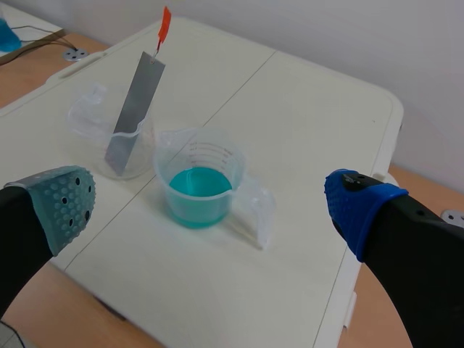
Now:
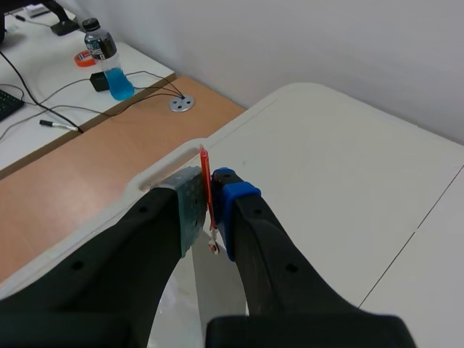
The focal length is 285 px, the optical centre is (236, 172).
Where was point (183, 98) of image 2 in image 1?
[76, 50]
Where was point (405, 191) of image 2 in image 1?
[241, 71]
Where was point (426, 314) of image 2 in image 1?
[248, 118]
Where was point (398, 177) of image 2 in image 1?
[237, 65]
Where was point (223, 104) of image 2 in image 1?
hidden
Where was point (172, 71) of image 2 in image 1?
[60, 28]
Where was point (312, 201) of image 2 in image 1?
[186, 78]
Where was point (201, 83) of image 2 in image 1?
[93, 38]
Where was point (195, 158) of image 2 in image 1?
[100, 60]
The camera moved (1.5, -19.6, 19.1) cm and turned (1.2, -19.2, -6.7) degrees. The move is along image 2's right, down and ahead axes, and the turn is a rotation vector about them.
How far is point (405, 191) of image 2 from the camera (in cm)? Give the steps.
Match in image 1: (241, 71)
Lens distortion: small
With the camera's turn undone = (241, 71) rotated by (-1.2, 19.2, 6.7) degrees = (353, 78)
Disparity in y = 78 - 191 = -113 px
Pixels from centre = 78 - 172 = -94 px
Depth = (focal length * move down - pixels from centre * move ahead) / disparity = (285 * (-19.6) - (-94) * 19.1) / (-113) = (-5586 - (-1795.4)) / (-113) = -3790.6 / (-113) = 33.5 cm
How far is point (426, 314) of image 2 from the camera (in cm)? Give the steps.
Match in image 1: (248, 118)
Lens distortion: small
With the camera's turn undone = (248, 118) rotated by (-1.2, 19.2, 6.7) degrees = (355, 128)
Disparity in y = 128 - 314 = -186 px
Pixels from centre = 128 - 172 = -44 px
Depth = (focal length * move down - pixels from centre * move ahead) / disparity = (285 * (-19.6) - (-44) * 19.1) / (-186) = (-5586 - (-840.4)) / (-186) = -4745.6 / (-186) = 25.5 cm
